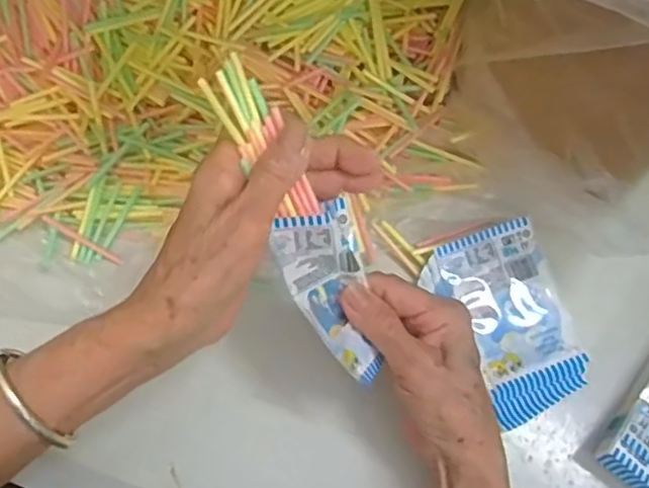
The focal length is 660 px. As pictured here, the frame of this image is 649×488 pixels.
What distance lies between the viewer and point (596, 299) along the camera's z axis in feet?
1.48

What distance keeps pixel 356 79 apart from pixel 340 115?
0.04m

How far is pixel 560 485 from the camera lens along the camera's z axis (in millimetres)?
412

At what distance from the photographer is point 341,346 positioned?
1.157 feet

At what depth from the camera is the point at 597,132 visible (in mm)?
361

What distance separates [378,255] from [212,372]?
13.8cm

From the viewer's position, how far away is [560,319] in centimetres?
44.0

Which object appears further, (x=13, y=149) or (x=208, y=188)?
(x=13, y=149)

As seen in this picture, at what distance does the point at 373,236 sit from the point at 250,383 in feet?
0.43

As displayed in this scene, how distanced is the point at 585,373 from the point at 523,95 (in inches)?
7.16

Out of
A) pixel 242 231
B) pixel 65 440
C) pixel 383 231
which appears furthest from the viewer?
pixel 383 231

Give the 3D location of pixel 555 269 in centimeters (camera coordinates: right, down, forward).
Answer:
(15.9, 1.8, 45.6)

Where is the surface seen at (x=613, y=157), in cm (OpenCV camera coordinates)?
(15.4, -4.6, 35.3)

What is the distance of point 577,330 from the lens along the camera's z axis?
0.44m

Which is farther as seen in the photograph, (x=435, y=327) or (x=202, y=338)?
(x=435, y=327)

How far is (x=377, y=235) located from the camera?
1.526ft

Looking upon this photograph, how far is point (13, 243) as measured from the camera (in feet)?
1.53

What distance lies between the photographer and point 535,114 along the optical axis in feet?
1.32

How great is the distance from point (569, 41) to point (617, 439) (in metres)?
0.23

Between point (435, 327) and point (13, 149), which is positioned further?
point (13, 149)

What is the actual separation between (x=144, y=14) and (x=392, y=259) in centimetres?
25.1

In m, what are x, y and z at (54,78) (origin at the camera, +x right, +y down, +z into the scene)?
(-0.189, -0.116, 0.463)

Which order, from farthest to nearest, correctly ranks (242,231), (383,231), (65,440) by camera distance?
(383,231)
(65,440)
(242,231)
